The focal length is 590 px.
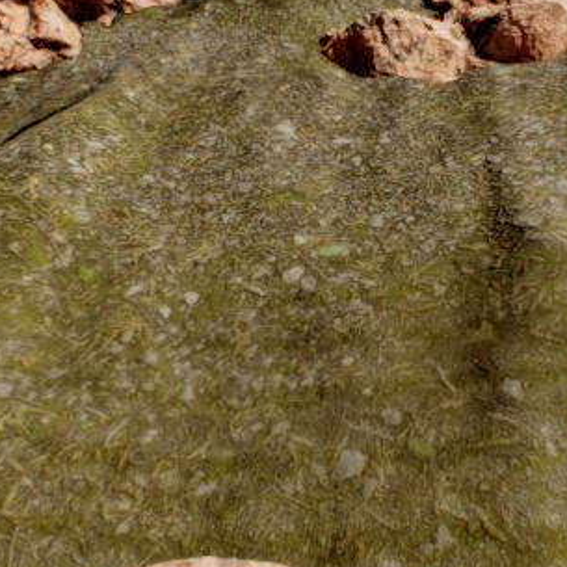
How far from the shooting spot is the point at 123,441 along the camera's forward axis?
27.1 metres

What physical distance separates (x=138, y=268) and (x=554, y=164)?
25950 millimetres

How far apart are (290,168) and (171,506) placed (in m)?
25.2

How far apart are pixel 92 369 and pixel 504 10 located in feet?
158

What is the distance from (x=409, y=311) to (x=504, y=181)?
39.8 ft

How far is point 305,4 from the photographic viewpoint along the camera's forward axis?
69993mm

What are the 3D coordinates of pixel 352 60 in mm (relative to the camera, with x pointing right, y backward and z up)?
(6885, -56528, 22290)

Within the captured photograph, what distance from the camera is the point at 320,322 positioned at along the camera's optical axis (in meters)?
29.7

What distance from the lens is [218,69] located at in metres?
59.4

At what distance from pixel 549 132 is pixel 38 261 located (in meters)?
33.1

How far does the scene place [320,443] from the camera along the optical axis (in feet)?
78.3

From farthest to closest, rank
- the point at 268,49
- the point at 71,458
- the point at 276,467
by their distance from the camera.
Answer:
the point at 268,49 > the point at 71,458 > the point at 276,467

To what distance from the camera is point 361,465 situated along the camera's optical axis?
22249 mm

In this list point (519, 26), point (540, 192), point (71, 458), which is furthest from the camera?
point (519, 26)

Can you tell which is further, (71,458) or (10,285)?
(10,285)

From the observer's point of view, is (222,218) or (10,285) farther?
(222,218)

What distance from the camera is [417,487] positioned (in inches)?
811

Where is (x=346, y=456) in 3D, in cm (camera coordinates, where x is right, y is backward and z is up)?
(249, -2286, -621)

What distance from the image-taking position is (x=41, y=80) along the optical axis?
6532cm

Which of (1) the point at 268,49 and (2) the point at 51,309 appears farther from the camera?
(1) the point at 268,49

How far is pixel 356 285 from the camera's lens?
3121 cm

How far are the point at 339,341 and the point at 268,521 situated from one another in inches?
347

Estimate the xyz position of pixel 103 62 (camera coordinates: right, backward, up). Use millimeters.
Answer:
(-18734, -64105, 23707)
